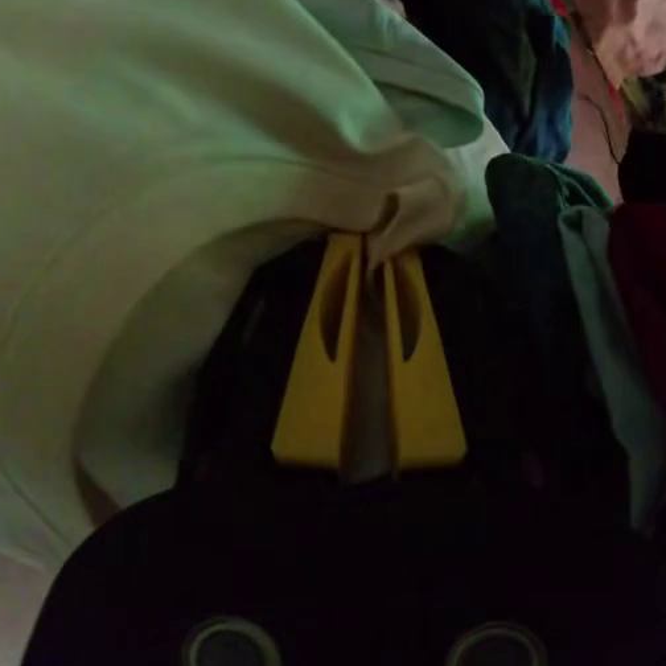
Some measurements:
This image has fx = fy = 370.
Distance of point (370, 496) from the lens?
(A) 3 cm (B) 6 cm (C) 2 cm (D) 1 cm
B
Distance of point (463, 325) from the lens?
(A) 2 cm (B) 8 cm (C) 3 cm (D) 5 cm
B
Distance of point (249, 460) from the lens?
(A) 13 cm (B) 4 cm (C) 23 cm (D) 7 cm
D
Distance of point (529, 120) from the lens?
(A) 204 cm (B) 28 cm (C) 105 cm (D) 54 cm
B
